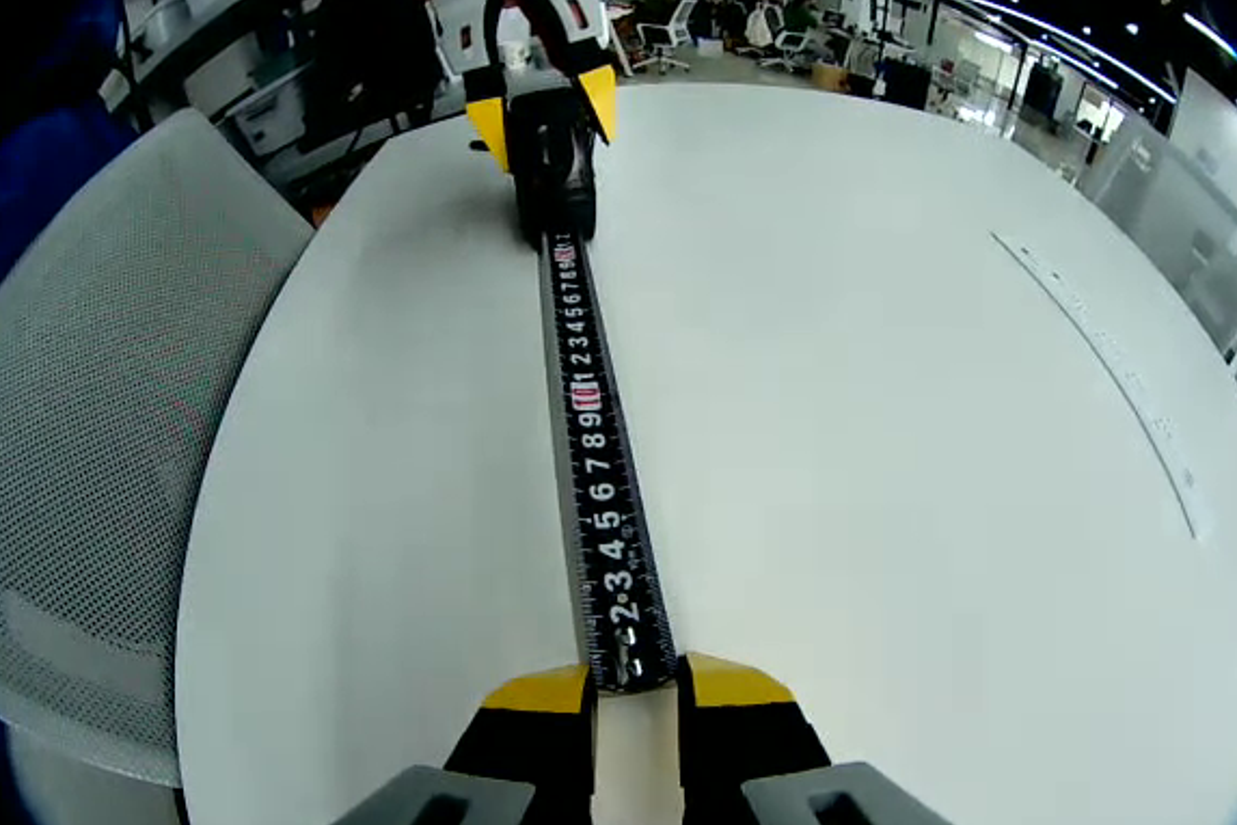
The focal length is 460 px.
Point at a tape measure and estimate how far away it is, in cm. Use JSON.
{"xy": [618, 599], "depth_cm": 12.1}
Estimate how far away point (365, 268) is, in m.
0.26
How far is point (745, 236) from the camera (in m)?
0.25
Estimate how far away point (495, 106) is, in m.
0.20
